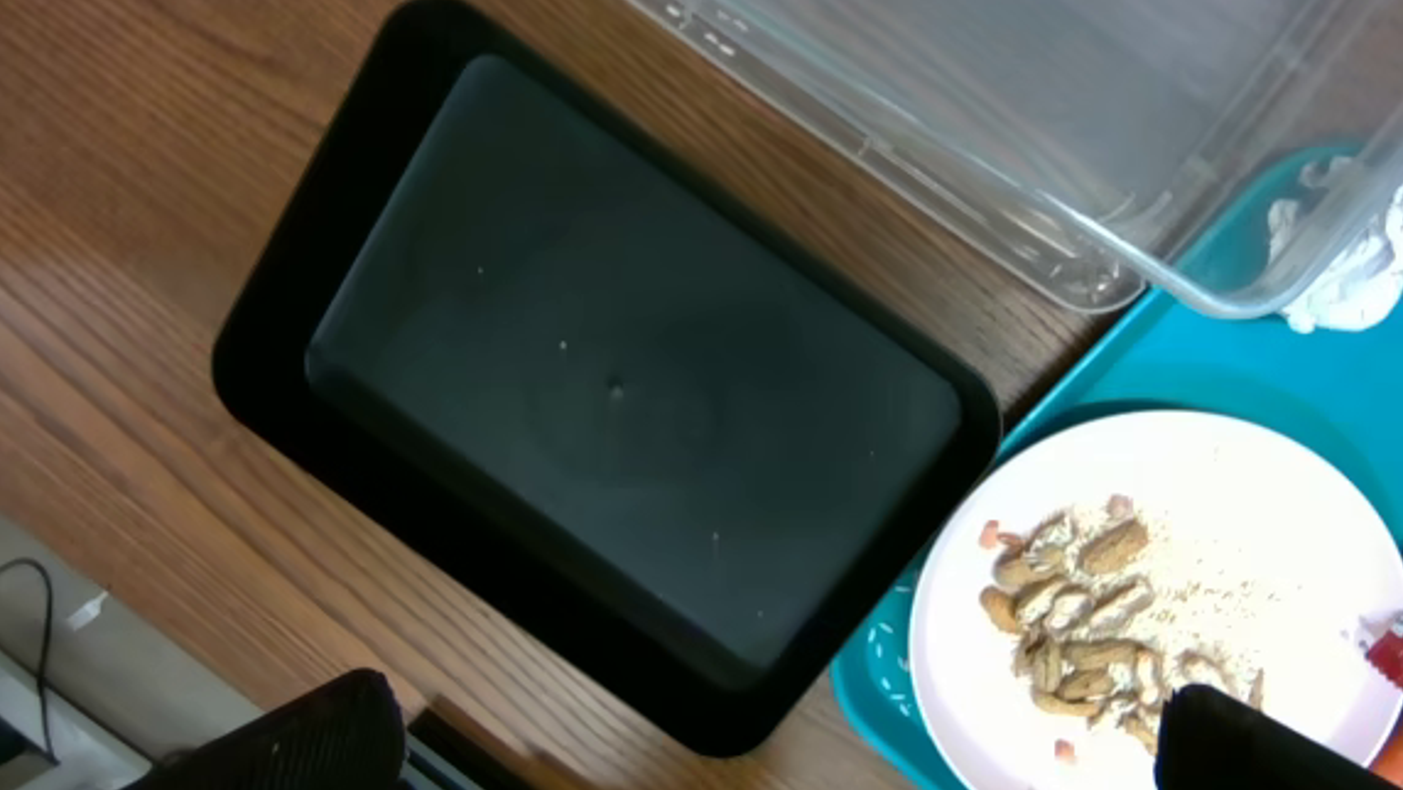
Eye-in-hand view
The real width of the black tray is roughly twenty-seven centimetres.
